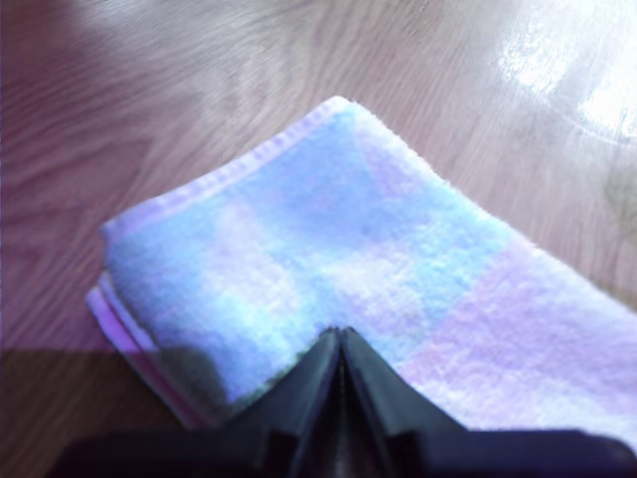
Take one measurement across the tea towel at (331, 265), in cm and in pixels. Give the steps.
Actual span ≈ 17.0 cm
Edges: (105, 252), (587, 280)
Span in pixels = √((587 − 105)² + (280 − 252)²) = 483 px
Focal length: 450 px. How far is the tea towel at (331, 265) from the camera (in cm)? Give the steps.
Distance from the camera = focal length × actual span ÷ span in pixels = 450 × 17.0 ÷ 483 = 15.8 cm
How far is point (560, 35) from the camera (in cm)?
32.2
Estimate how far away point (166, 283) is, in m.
0.133
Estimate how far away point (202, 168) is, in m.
0.170
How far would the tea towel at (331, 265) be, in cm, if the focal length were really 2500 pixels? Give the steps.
Distance from the camera = focal length × actual span ÷ span in pixels = 2500 × 17.0 ÷ 483 = 88.0 cm
